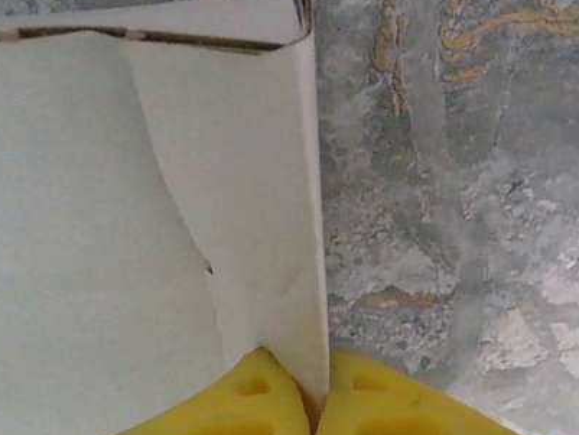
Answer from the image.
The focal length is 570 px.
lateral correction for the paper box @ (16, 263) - Left
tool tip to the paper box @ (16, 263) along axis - 2 centimeters
